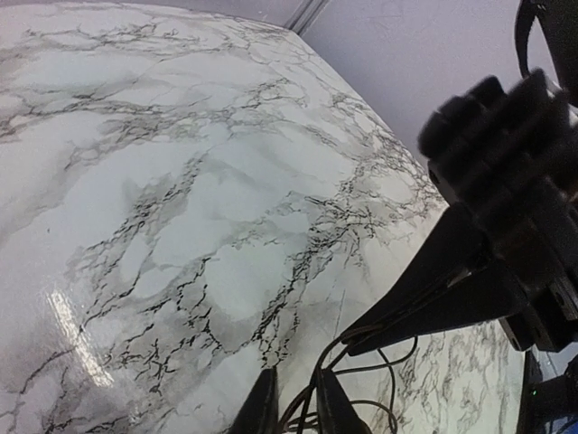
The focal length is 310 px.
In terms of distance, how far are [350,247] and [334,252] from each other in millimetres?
21

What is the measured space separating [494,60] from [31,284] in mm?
599

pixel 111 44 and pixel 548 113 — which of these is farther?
pixel 111 44

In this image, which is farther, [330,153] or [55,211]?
[330,153]

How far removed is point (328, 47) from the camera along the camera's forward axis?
1.755 ft

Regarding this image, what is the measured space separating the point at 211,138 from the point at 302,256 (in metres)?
0.113

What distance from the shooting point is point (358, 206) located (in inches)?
11.14

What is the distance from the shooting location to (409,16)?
0.430m

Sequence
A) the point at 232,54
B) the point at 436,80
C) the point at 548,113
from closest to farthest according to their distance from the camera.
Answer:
1. the point at 548,113
2. the point at 232,54
3. the point at 436,80

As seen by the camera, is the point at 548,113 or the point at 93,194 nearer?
the point at 548,113

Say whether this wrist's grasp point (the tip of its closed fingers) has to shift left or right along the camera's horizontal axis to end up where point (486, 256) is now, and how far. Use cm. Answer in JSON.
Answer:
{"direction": "right", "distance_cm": 7.1}

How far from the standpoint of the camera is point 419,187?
40.3 centimetres

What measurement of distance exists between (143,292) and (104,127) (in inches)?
4.64

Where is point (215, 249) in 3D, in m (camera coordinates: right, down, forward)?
(-0.046, 0.015, 0.174)

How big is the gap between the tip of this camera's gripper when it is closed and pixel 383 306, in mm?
48

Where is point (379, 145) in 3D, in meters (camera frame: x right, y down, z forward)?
(0.117, -0.107, 0.400)

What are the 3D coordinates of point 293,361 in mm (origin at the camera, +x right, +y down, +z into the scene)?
(-1, 78, 161)

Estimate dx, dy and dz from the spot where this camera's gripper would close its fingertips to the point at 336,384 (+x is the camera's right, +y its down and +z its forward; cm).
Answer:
(1.1, -0.5, -1.1)

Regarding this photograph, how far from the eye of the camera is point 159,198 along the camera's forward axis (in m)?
0.170

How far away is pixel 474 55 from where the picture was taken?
0.390m

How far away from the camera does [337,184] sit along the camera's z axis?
0.284 m

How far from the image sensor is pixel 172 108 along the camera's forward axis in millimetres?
217

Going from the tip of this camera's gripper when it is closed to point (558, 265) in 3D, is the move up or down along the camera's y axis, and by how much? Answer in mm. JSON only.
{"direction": "up", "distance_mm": 47}

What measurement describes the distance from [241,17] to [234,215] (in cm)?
42.6

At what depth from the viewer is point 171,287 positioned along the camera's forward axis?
0.147 m

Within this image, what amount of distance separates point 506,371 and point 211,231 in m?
0.382

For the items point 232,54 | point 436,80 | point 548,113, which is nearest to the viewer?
point 548,113
